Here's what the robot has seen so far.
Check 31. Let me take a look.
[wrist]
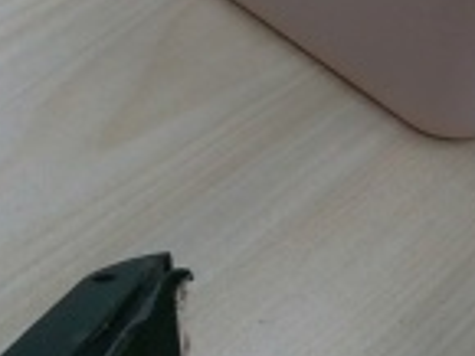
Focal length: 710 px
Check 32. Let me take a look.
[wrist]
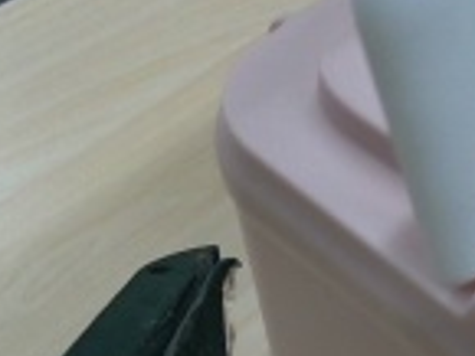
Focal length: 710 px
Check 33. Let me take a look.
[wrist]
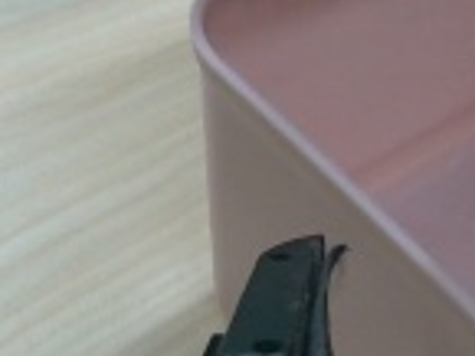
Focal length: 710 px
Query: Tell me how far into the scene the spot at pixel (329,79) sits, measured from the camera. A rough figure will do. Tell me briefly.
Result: The depth is 24cm.
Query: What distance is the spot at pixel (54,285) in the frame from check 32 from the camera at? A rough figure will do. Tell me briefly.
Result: Its depth is about 32cm.
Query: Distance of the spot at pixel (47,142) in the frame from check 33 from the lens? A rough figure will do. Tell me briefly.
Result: About 32cm from the camera.
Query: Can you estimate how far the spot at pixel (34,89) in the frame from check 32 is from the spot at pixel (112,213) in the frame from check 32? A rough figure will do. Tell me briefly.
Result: Straight line: 9cm.
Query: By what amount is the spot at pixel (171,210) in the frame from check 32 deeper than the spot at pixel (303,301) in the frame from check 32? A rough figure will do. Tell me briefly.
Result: Estimated 13cm.
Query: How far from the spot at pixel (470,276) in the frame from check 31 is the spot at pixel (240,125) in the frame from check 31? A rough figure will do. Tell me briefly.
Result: Just about 8cm.
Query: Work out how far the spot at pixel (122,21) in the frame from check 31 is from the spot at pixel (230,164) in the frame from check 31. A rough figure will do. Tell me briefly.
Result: About 7cm, straight-line.
